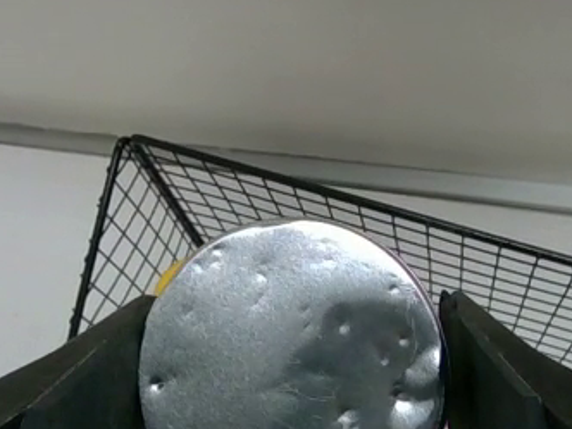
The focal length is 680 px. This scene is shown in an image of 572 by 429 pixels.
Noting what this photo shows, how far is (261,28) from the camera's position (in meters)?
0.434

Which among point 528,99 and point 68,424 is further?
point 528,99

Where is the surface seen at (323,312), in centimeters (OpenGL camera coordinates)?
(0.7, -1.8, -12.5)

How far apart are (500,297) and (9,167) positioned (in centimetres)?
41.0

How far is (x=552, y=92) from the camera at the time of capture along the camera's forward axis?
1.373 ft

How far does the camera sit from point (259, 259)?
0.130 m

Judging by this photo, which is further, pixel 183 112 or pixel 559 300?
pixel 183 112

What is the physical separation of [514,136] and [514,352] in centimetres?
39.3

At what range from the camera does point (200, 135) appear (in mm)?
562

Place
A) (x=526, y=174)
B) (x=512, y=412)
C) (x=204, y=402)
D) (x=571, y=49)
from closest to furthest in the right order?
1. (x=512, y=412)
2. (x=204, y=402)
3. (x=571, y=49)
4. (x=526, y=174)

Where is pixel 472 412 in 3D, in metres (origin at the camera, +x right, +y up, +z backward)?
(0.032, -0.034, -0.114)

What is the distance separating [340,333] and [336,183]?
41.1cm

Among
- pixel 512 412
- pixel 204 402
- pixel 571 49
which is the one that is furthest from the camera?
pixel 571 49

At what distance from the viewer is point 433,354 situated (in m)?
0.125

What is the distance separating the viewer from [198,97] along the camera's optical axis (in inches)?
20.31

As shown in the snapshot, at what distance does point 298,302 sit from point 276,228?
1.5 centimetres

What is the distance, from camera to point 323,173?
21.11 inches

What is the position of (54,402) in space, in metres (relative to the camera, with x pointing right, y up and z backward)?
(-0.030, -0.025, -0.091)

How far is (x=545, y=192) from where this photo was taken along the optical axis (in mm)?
495

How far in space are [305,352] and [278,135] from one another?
0.420 metres

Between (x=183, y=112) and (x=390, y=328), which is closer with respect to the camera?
(x=390, y=328)

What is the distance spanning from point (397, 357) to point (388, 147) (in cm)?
40.0

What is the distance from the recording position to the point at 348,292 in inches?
4.97
